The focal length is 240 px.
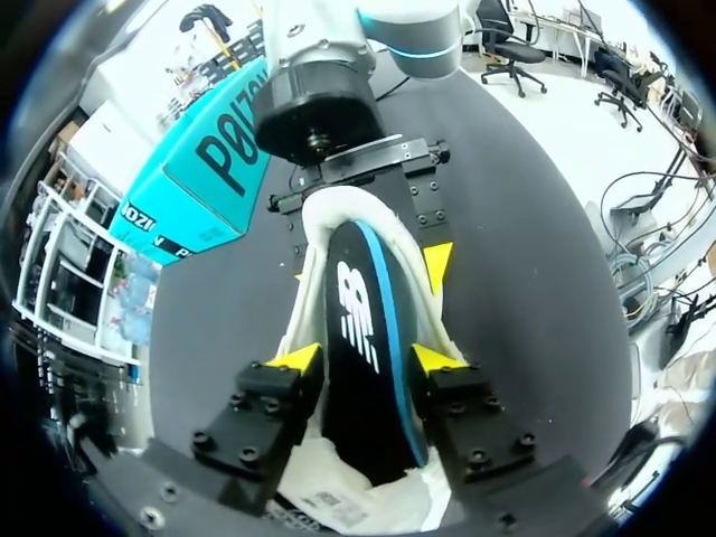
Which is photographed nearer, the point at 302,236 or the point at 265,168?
the point at 302,236

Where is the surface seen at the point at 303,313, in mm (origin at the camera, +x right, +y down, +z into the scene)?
(-31, 26, 119)

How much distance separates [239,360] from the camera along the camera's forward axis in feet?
0.732

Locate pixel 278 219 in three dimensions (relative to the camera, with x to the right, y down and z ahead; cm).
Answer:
(-10.9, -5.7, 28.9)

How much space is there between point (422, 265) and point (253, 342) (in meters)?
0.201

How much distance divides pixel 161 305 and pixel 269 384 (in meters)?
0.429

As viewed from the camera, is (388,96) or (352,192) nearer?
(352,192)

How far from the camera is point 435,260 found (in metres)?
0.149

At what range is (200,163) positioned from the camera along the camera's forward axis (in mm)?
219

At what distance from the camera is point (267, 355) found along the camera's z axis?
0.215m

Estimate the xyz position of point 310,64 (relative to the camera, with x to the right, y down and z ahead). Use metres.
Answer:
(-0.026, -0.100, 0.084)

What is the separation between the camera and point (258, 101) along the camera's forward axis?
93 millimetres

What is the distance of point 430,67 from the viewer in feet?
0.712

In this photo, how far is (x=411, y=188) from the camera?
5.93 inches

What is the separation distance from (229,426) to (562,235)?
0.278 m

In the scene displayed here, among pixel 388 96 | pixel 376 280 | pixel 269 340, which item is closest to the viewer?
pixel 376 280

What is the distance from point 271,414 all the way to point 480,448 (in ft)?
0.213

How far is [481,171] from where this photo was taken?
227 millimetres

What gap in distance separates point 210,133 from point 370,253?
292 mm

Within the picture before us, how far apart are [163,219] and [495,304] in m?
0.402

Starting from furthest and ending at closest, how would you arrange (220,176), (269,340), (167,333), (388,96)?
(388,96) > (167,333) > (220,176) > (269,340)

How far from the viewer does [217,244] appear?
1.008 ft

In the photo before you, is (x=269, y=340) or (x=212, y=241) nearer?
(x=269, y=340)
